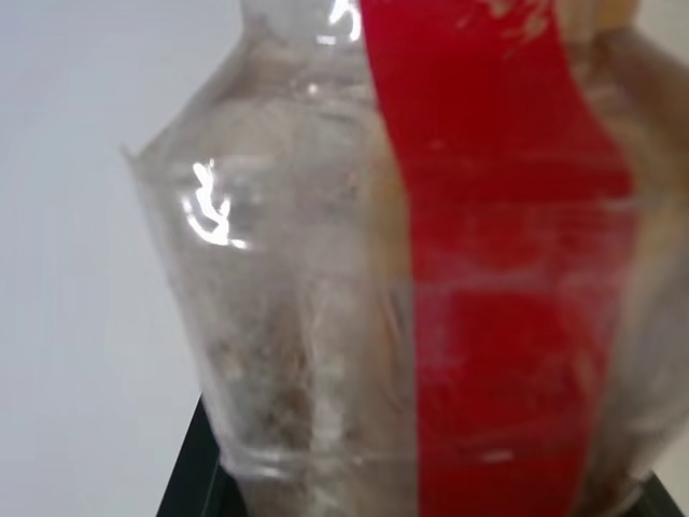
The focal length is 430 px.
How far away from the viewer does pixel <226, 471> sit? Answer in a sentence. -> The range from the camera to pixel <226, 471> is 63 millimetres.
